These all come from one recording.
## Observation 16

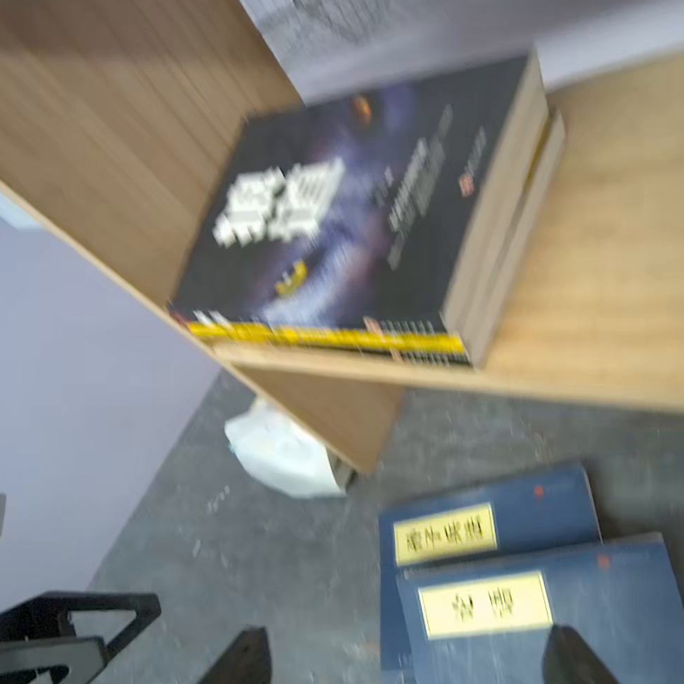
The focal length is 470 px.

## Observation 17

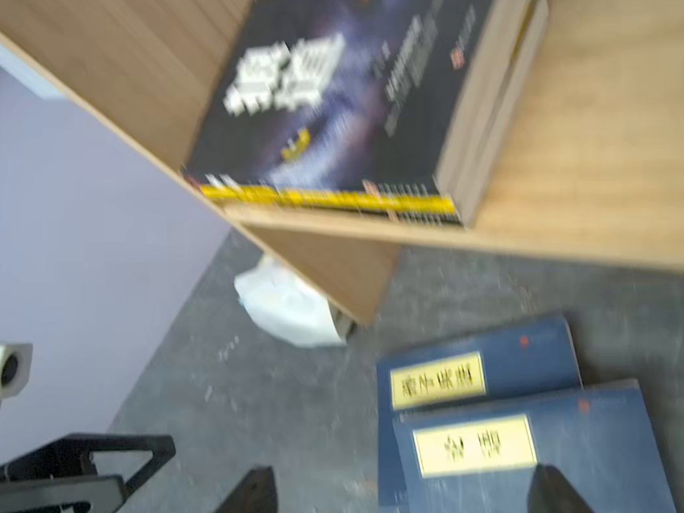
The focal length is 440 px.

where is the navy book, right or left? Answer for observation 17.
right
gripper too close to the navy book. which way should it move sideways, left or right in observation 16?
left
